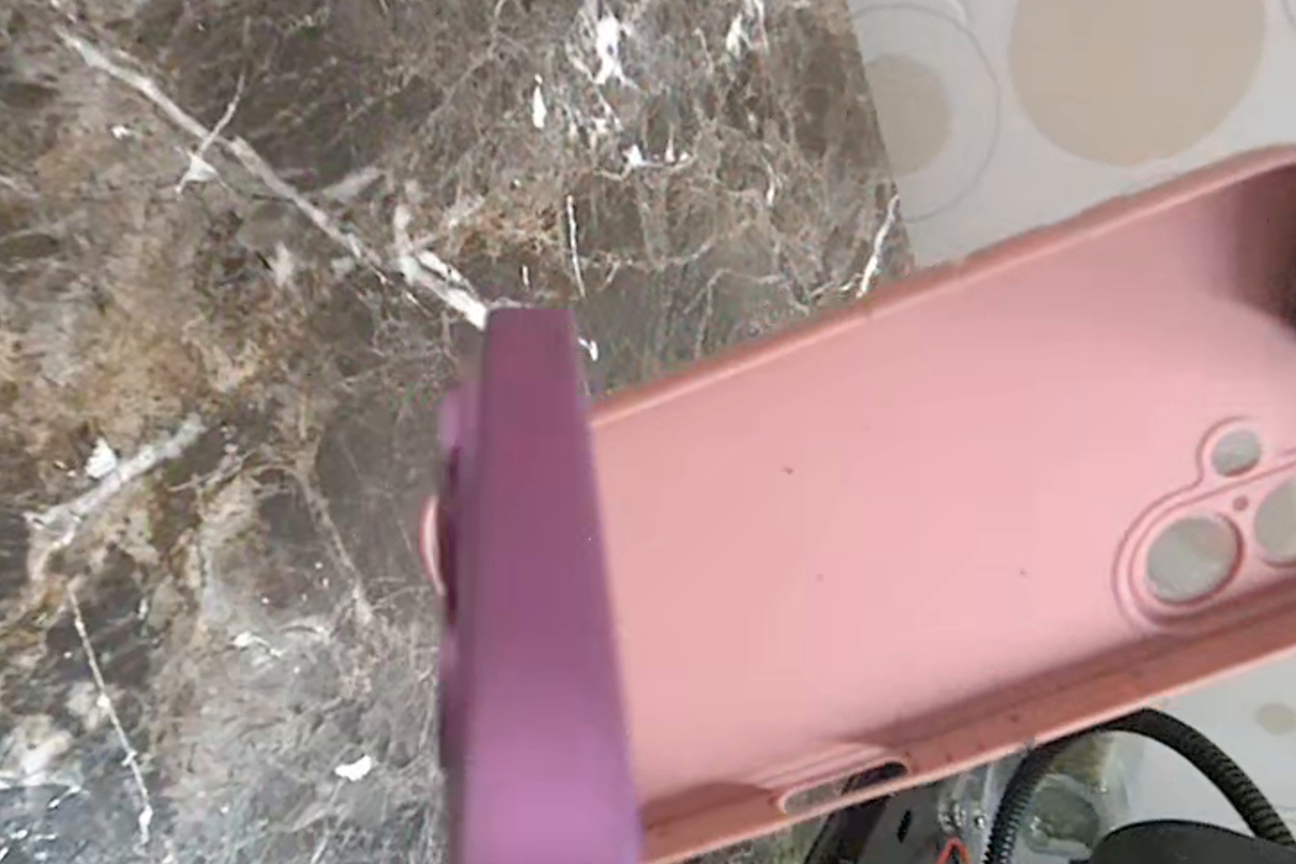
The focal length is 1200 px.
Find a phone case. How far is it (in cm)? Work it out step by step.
Position in the image: (1039, 494)
Edge pixels: (914, 278), (1077, 727)
Apparent size = √((1077 − 914)² + (727 − 278)²) = 478 px
True size ≈ 7.7 cm
Distance from the camera = focal length × true size ÷ apparent size = 1200 × 7.7 ÷ 478 = 19.3 cm
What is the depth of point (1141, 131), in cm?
55.8
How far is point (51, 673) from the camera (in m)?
0.212
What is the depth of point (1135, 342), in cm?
18.0
